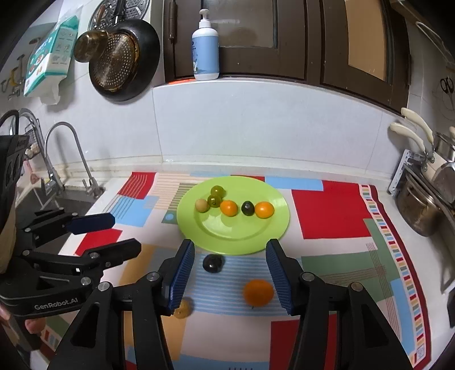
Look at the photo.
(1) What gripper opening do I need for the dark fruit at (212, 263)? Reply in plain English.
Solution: The dark fruit at (212, 263) has a width of 1.1 in.
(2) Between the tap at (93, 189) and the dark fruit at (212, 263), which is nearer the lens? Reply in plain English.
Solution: Between the dark fruit at (212, 263) and the tap at (93, 189), the one more in the foreground is the dark fruit.
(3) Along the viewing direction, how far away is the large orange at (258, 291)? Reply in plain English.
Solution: The large orange at (258, 291) lies at roughly 7.7 in from the camera.
